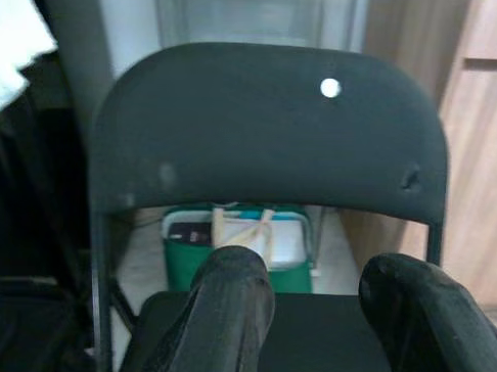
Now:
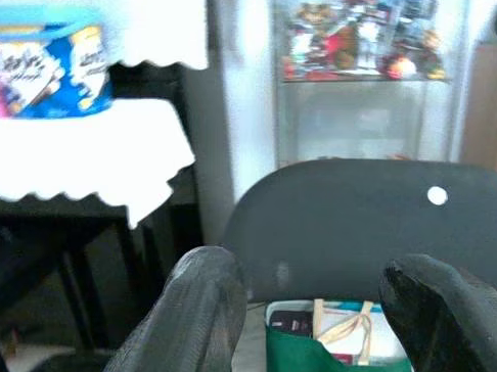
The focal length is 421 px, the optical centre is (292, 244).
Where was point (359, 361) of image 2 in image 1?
hidden
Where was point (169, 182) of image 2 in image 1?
[22, 71]
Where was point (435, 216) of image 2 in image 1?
[328, 111]
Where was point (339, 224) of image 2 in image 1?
[227, 119]
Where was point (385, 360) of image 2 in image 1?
[285, 265]
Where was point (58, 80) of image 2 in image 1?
out of view
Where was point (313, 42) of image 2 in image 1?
out of view
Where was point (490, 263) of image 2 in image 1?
[380, 160]
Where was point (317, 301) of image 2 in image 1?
[217, 211]
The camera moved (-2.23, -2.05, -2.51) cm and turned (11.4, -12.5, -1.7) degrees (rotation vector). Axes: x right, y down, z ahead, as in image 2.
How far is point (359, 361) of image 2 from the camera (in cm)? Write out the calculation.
Match in image 1: hidden, so can't triangulate
Depth ~ 93.6 cm
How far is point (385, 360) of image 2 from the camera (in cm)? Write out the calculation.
Match in image 1: (285, 265)
Lens distortion: small
Without the rotation = (285, 265) rotated by (-11.4, 12.5, 1.7) degrees = (378, 354)
Parallax in x = 378 - 385 = -7 px, too small to triangulate
Depth ~ 93.6 cm
